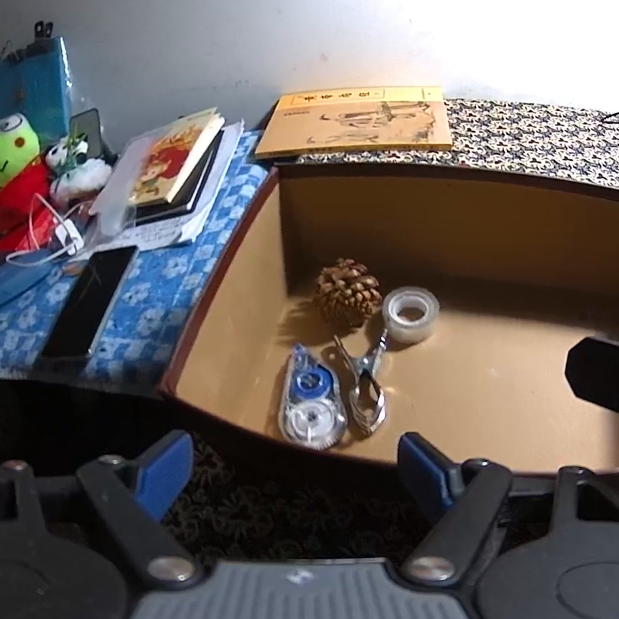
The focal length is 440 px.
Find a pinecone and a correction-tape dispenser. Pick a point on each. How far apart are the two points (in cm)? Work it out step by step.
Pinecone: at (347, 297), depth ~ 30.9 cm
Correction-tape dispenser: at (310, 409), depth ~ 29.2 cm
Gap in the image plane ~ 8.1 cm
Depth gap = 30.9 - 29.2 = 1.7 cm
Straight-line distance = sqrt(gap in the image plane**2 + depth gap**2) = sqrt(8.1**2 + 1.7**2) = 8.3 cm
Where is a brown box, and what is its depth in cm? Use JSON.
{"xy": [532, 264], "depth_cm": 31.6}
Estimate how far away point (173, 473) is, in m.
0.12
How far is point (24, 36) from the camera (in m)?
0.53
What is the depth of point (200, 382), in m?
0.25
